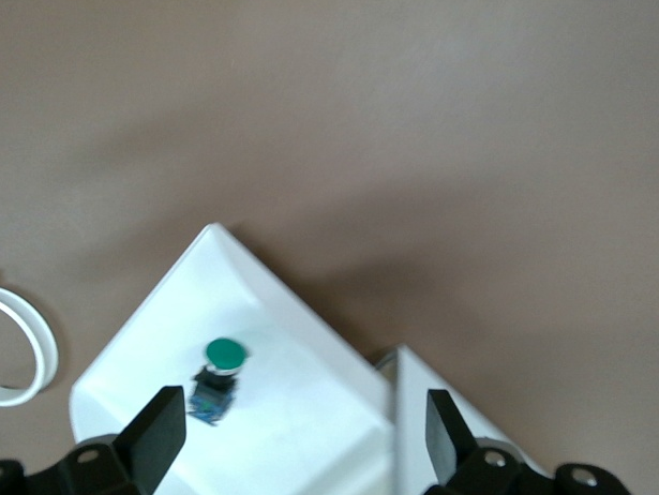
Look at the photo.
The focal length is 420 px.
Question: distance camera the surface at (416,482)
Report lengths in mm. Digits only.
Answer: 272

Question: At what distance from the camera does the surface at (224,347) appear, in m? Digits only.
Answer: 0.390

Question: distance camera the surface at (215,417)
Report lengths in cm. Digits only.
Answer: 39.8

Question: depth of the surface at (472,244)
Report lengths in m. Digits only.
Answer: 0.415

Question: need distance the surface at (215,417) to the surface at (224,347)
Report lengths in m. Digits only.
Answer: 0.070

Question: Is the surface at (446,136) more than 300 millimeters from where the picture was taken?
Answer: Yes

